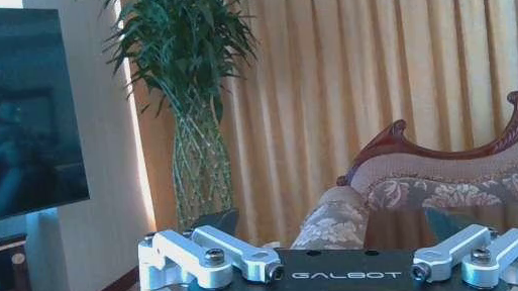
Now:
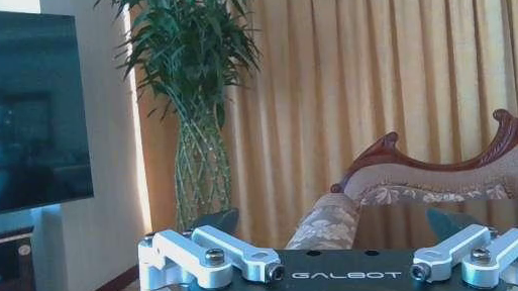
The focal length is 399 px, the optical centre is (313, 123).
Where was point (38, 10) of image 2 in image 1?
[21, 5]
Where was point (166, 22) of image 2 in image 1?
[155, 12]
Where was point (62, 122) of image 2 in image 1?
[51, 123]
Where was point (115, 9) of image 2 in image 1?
[102, 0]
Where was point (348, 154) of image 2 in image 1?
[355, 143]
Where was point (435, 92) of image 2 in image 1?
[444, 75]
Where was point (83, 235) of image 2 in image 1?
[83, 238]
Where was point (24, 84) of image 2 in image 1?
[9, 84]
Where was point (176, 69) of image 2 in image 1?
[168, 62]
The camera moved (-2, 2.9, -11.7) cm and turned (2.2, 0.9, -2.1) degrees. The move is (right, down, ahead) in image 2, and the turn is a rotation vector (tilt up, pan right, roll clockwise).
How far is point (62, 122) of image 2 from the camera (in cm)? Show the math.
In image 1: (51, 123)
Lens distortion: small
Corrected for the turn = (51, 123) rotated by (-2.2, -0.9, 2.1) degrees = (42, 129)
Shift in x = 42 - 62 = -20 px
Pixels from centre = 42 - 313 = -271 px
Depth = (focal length · move right - pixels from centre · move ahead) / shift = (399 · (-2) - (-271) · (-11.7)) / (-20) = (-798 - 3170.7) / (-20) = -3968.7 / (-20) = 198.4 cm
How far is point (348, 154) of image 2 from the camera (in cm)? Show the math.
In image 1: (355, 143)
Lens distortion: small
Corrected for the turn = (355, 143) rotated by (-2.2, -0.9, 2.1) degrees = (348, 160)
Shift in y = 160 - 154 = 6 px, too small to triangulate
Depth by eye ≈ 265.7 cm
